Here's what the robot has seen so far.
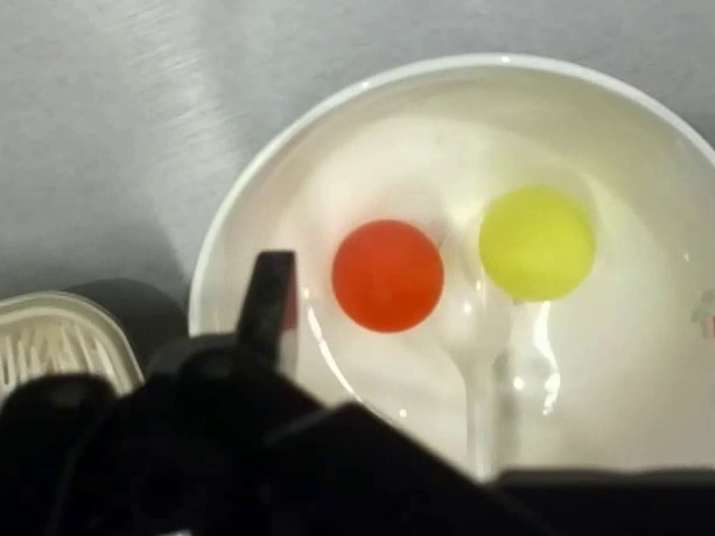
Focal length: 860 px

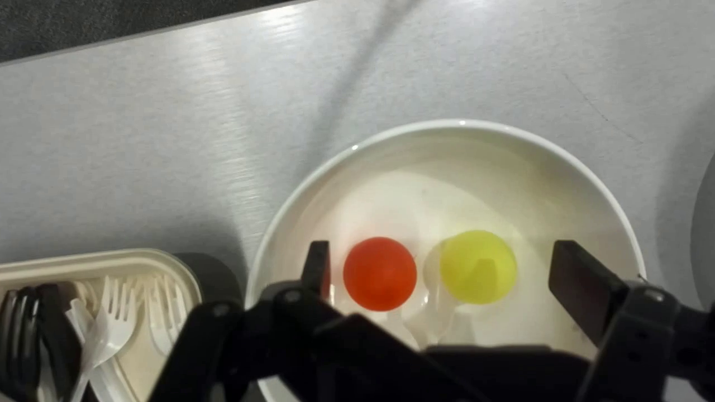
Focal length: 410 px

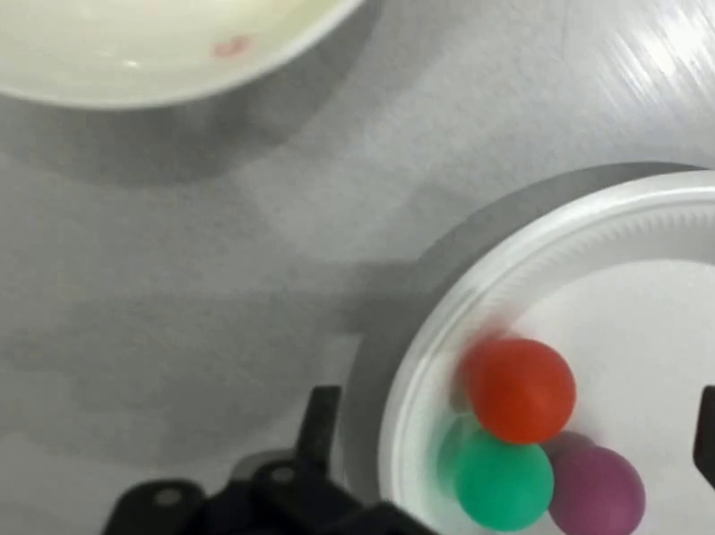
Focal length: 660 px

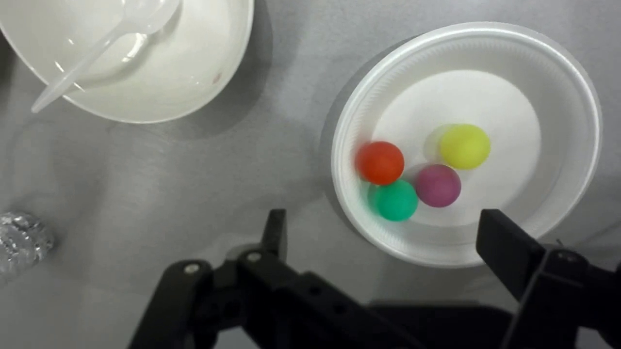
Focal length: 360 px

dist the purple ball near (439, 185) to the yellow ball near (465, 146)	3.9 centimetres.
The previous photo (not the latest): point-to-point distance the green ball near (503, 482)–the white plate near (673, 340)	9.2 centimetres.
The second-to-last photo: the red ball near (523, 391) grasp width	4.5 centimetres.
